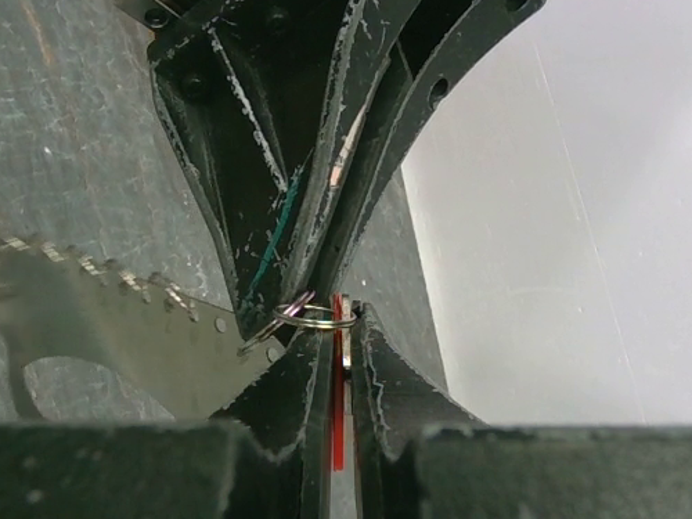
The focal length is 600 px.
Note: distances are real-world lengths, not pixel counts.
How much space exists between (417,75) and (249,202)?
0.06 m

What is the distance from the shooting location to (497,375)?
827 millimetres

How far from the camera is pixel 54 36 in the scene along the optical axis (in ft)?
1.66

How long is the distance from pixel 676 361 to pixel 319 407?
73.2 cm

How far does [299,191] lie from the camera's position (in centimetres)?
14.7

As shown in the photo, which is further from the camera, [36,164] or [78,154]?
[78,154]

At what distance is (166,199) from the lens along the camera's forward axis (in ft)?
1.81

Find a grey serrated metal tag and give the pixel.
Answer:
(112, 325)

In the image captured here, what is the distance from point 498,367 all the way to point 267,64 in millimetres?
732

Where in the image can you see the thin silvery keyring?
[319,316]

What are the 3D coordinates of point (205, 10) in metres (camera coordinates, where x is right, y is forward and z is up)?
(-0.037, 0.155, 0.065)

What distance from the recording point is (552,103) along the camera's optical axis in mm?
802

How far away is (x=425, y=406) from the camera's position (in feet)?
0.28

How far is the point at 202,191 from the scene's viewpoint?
15.8 centimetres

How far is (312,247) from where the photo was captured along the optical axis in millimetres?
143

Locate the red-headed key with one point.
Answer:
(335, 397)

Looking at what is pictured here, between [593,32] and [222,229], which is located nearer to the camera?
[222,229]

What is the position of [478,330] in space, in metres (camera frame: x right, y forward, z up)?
(0.188, 0.848, -0.100)

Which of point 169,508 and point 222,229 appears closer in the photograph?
point 169,508

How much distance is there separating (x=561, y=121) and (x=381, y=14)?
725 millimetres
